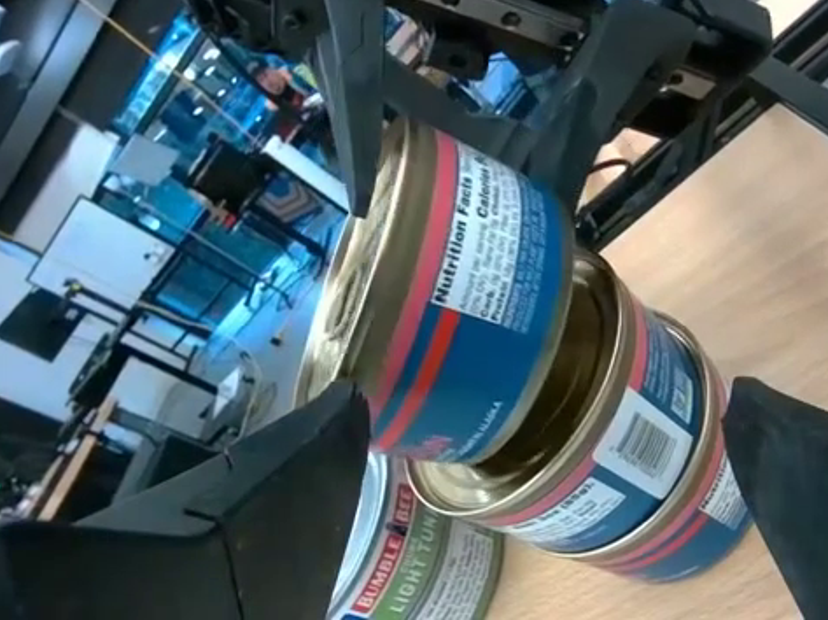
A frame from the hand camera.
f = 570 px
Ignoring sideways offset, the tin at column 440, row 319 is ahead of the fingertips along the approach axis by 1.3cm.
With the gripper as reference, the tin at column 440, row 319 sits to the left.
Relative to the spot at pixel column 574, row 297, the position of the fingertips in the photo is lower.
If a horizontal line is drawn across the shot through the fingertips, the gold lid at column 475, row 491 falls below it.
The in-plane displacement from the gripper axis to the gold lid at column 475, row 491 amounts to 1.5cm to the left and 3.9cm down.
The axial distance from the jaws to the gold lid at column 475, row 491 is 2.5cm.
